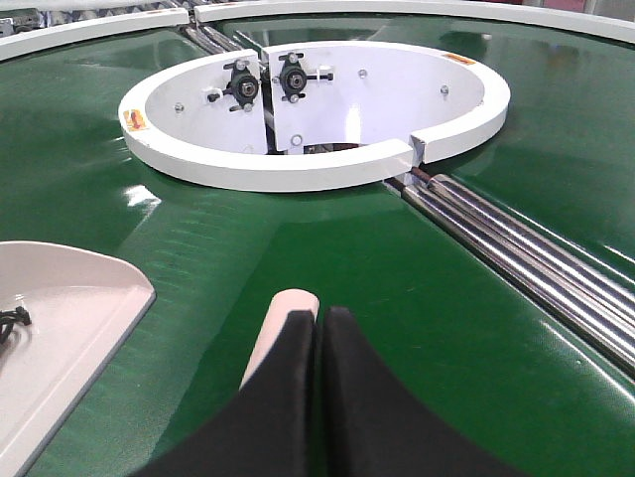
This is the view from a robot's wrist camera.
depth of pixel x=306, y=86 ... 44 inches.
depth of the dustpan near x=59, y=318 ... 17 inches.
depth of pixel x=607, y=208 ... 23 inches.
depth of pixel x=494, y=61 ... 43 inches.
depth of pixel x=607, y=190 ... 24 inches.
